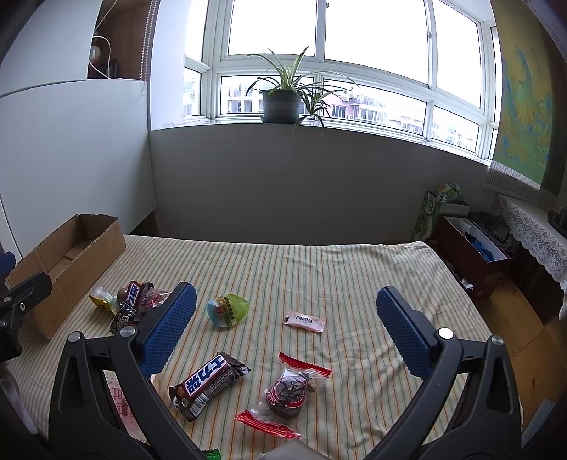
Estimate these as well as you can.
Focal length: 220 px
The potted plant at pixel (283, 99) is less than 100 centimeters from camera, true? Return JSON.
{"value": true}
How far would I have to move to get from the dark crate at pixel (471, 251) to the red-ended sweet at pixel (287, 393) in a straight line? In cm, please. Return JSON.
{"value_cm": 67.6}
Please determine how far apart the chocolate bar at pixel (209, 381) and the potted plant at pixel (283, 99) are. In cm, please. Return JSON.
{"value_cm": 72.6}
